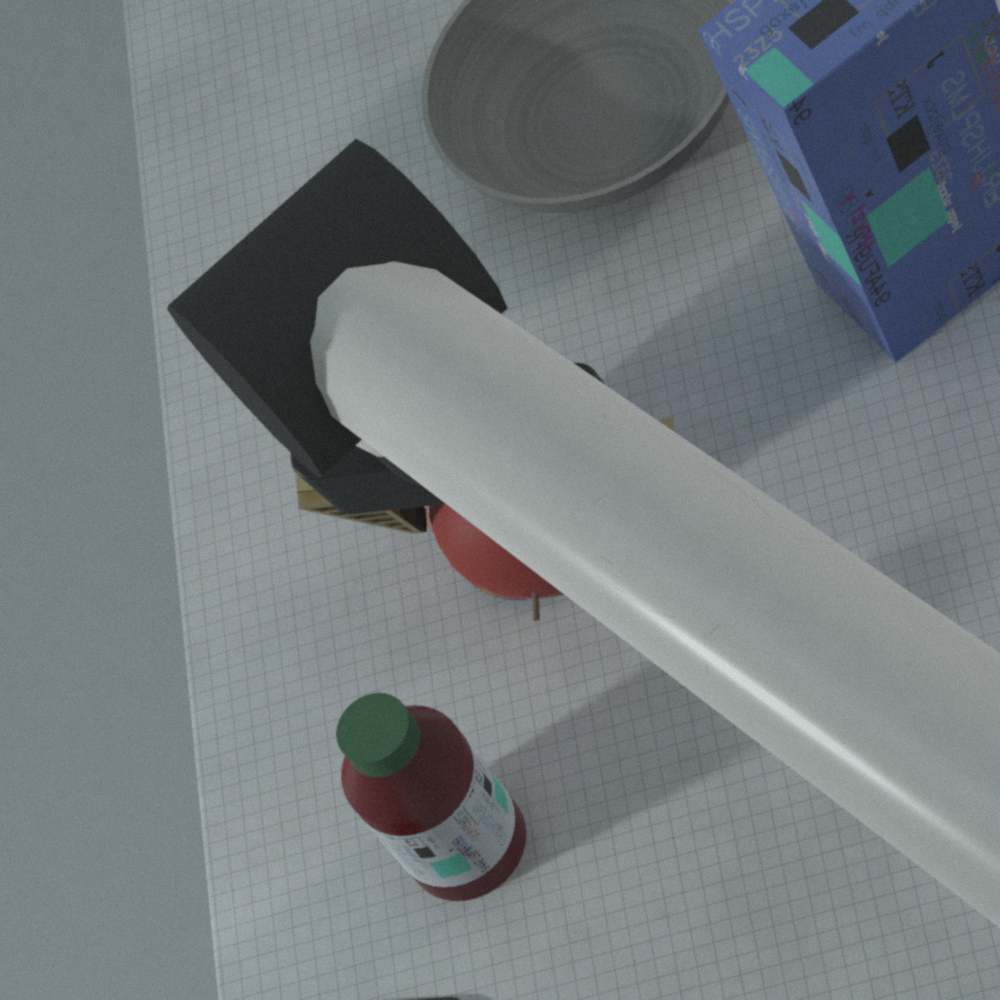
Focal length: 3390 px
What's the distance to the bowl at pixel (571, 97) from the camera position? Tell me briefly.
It's about 1.57 m away.
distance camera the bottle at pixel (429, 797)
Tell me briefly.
About 1.32 m from the camera.
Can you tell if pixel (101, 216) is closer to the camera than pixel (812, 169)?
no
